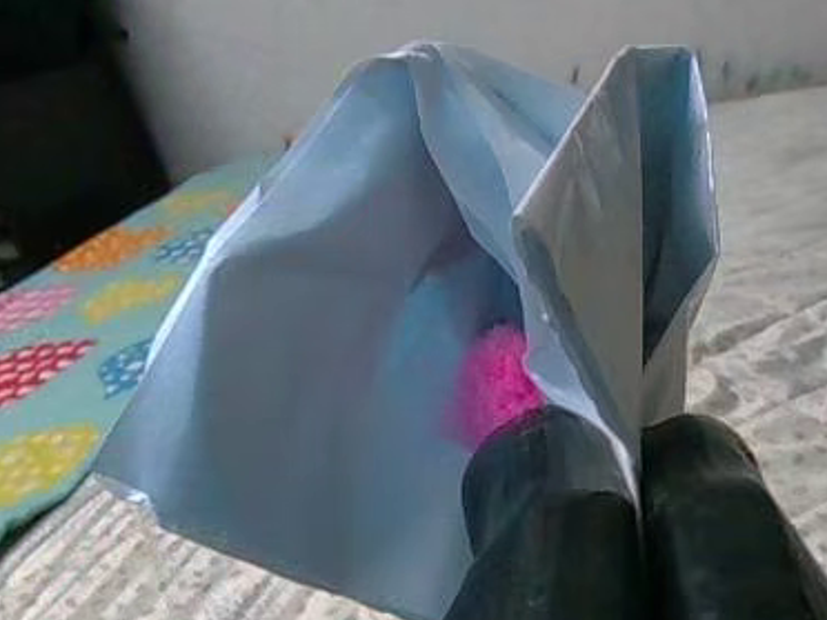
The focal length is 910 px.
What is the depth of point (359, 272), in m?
0.116
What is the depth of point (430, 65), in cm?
11.1
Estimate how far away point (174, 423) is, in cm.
10.1
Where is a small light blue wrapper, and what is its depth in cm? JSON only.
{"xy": [390, 372], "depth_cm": 12.0}
